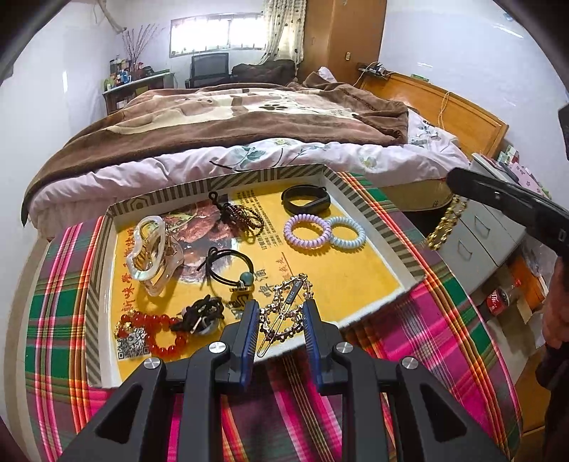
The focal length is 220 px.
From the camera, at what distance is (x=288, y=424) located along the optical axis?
12.8 cm

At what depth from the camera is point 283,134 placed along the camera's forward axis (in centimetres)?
61.1

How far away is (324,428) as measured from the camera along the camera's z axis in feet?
0.412

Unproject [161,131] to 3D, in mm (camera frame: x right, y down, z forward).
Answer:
(-417, -406, 596)

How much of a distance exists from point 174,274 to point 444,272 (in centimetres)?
33.7

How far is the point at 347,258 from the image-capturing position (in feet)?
0.784

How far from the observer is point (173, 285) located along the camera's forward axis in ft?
0.640

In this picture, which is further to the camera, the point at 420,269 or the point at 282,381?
the point at 420,269

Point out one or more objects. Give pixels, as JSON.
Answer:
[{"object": "rhinestone clip", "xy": [285, 306]}, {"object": "gold chain", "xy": [446, 222]}]

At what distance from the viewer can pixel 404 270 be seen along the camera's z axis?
0.217m

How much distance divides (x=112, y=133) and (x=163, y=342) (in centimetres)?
79.1

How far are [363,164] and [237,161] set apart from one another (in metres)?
0.375

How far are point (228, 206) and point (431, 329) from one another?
27.1cm

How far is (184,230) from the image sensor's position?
0.806ft

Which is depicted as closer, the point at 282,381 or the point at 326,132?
the point at 282,381

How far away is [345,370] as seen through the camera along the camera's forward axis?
6.9 cm

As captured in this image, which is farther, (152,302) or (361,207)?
(361,207)

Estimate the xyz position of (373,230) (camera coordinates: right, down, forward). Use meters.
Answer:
(0.115, -0.023, 0.257)
